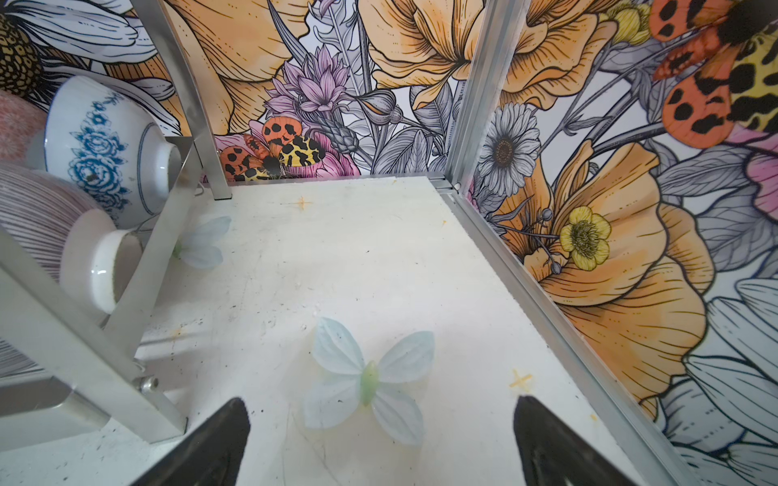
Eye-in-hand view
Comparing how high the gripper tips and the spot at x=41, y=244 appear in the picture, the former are lower.
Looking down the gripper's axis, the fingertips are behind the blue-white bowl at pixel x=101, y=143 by 14.8 cm.
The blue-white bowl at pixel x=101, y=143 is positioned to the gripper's left.
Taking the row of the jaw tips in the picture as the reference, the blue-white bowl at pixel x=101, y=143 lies above it.
